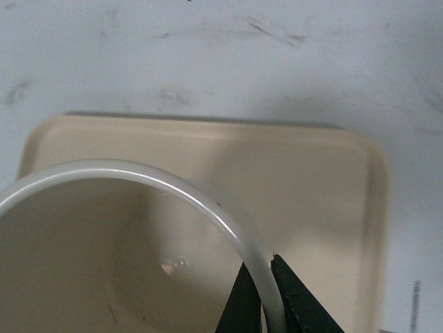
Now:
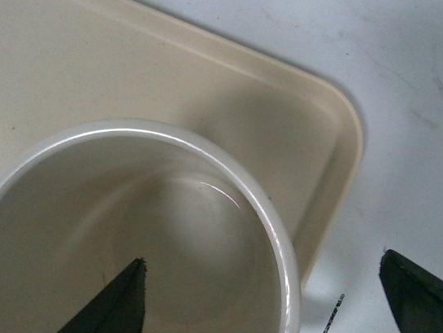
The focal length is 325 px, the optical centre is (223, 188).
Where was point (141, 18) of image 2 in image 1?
[202, 128]
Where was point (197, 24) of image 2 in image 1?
[241, 119]
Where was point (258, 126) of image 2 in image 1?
[307, 175]
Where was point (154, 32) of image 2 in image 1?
[213, 135]
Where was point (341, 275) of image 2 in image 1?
[409, 266]
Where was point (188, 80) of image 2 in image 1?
[247, 158]
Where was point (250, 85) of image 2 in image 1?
[291, 148]
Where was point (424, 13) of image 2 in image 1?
[399, 59]
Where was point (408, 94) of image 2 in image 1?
[409, 117]
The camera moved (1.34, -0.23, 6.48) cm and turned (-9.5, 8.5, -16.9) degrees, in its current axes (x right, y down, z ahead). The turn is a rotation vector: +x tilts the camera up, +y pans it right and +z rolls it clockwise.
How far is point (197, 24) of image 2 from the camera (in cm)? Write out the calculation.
In image 1: (241, 119)
Lens distortion: small
Without the rotation = (241, 119) rotated by (9.5, -8.5, 16.9) degrees = (221, 63)
Shift in y = 63 - 24 = 39 px
Pixels from centre = 63 - 188 = -125 px
Depth = (focal length * move down - pixels from centre * move ahead) / shift = (325 * (-0.23) - (-125) * 6.48) / 39 = (-74.75 - (-810)) / 39 = 735.25 / 39 = 18.9 cm
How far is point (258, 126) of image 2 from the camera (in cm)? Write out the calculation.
In image 1: (307, 175)
Lens distortion: small
Without the rotation = (307, 175) rotated by (9.5, -8.5, 16.9) degrees = (267, 140)
Shift in y = 140 - 126 = 14 px
Pixels from centre = 140 - 188 = -48 px
Depth = (focal length * move down - pixels from centre * move ahead) / shift = (325 * (-0.23) - (-48) * 6.48) / 14 = (-74.75 - (-311.04)) / 14 = 236.29 / 14 = 16.9 cm
